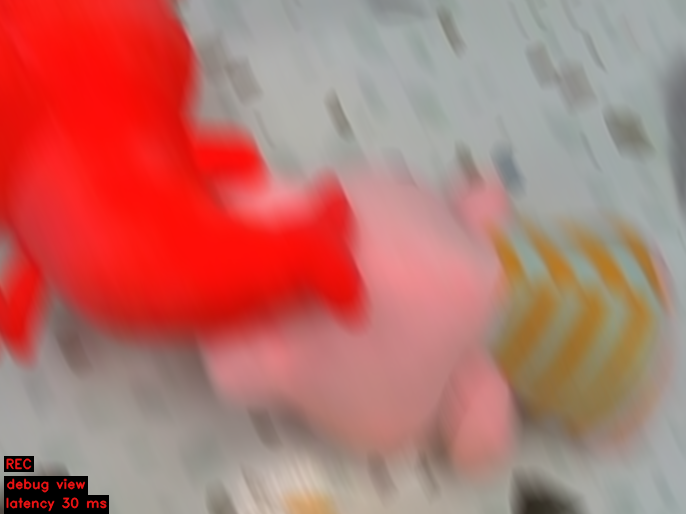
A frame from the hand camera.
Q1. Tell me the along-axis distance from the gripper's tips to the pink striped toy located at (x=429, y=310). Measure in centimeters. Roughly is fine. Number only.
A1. 13

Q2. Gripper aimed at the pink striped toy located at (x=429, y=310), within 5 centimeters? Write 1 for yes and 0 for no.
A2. 0

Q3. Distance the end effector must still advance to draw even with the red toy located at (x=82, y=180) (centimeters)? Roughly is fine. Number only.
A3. 16

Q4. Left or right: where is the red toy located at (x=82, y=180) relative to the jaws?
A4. left

